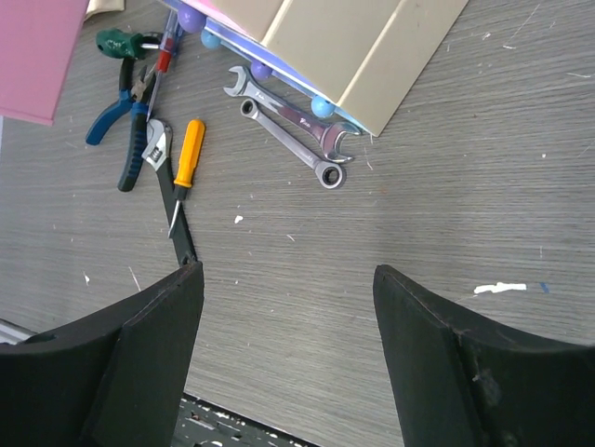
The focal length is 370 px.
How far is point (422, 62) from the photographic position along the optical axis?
0.27m

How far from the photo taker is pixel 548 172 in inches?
9.28

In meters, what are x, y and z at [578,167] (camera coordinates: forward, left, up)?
(0.227, -0.180, 0.038)

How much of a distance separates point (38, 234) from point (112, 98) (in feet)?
0.87

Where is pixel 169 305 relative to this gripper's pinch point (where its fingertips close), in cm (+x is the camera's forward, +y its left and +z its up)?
(-4.0, 3.5, -0.6)

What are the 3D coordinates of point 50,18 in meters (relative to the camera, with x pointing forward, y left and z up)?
(0.231, 0.155, 0.134)

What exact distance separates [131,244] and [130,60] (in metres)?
0.24

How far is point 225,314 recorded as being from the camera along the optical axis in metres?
0.37

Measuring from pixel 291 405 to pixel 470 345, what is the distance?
29.3 cm

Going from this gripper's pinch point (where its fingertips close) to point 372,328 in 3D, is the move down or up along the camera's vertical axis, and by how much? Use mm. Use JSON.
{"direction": "down", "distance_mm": 62}

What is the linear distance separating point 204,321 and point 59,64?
0.858ft

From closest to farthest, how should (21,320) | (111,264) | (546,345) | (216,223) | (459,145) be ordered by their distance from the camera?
(546,345) < (459,145) < (216,223) < (111,264) < (21,320)

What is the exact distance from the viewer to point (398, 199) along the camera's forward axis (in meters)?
0.29

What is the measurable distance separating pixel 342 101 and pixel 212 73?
228 millimetres

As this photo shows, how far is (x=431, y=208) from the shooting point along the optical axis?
272 mm

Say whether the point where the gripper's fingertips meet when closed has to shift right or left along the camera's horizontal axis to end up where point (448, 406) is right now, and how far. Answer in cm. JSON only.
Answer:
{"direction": "right", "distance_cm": 3.6}

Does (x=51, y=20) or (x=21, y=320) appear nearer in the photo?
(x=51, y=20)

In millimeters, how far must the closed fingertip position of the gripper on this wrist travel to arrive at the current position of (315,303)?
177

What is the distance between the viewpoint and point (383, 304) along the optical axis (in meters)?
0.13

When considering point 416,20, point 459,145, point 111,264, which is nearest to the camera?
point 416,20

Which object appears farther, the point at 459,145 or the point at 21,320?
the point at 21,320

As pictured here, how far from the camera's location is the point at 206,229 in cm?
39.1

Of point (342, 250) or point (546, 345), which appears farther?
point (342, 250)

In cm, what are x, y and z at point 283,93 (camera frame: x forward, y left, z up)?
(34.8, 0.9, 12.8)

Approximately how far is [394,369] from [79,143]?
569 mm

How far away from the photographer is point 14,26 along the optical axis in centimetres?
22.2

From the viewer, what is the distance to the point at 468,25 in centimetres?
26.5
